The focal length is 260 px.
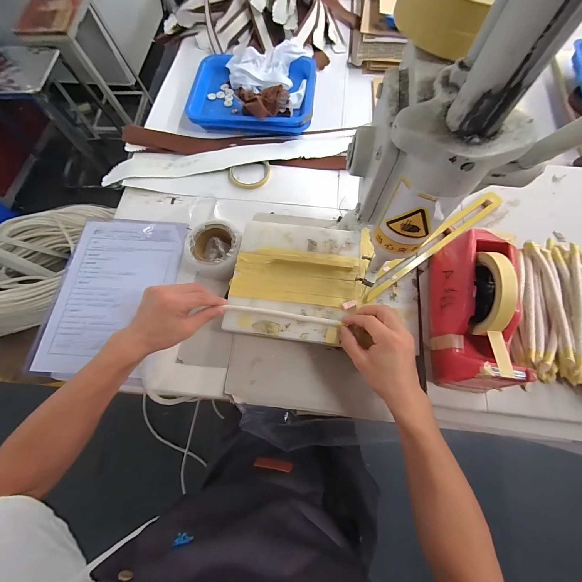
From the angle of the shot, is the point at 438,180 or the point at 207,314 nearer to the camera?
the point at 438,180

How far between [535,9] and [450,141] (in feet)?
0.191

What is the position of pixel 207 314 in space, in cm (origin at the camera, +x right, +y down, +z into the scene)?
(-12.4, 3.5, 38.7)

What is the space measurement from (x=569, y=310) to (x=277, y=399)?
1.425ft

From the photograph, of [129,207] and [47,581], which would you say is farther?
[129,207]

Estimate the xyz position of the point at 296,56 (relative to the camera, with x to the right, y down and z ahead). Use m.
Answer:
(0.012, -0.555, 0.616)

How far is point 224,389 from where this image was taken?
0.426 m

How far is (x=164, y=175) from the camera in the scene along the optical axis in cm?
57.2

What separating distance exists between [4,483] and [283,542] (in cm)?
31.1

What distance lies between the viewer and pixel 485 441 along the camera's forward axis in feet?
3.075

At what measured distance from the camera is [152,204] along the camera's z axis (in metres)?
0.548

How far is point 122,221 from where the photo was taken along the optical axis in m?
0.532

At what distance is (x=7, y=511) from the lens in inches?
10.38

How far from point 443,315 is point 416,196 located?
221 mm

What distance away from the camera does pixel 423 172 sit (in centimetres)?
18.4

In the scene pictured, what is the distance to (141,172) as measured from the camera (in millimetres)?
564

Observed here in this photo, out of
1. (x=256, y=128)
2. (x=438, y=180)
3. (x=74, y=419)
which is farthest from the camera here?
(x=256, y=128)

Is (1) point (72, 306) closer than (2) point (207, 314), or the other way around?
(2) point (207, 314)

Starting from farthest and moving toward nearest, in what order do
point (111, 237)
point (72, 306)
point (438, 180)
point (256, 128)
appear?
1. point (256, 128)
2. point (111, 237)
3. point (72, 306)
4. point (438, 180)

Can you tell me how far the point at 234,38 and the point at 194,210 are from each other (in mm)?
516

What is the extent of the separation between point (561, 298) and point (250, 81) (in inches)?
28.51

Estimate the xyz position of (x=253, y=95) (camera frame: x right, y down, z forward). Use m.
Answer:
(-0.078, -0.411, 0.548)

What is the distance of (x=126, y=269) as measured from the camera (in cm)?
50.4
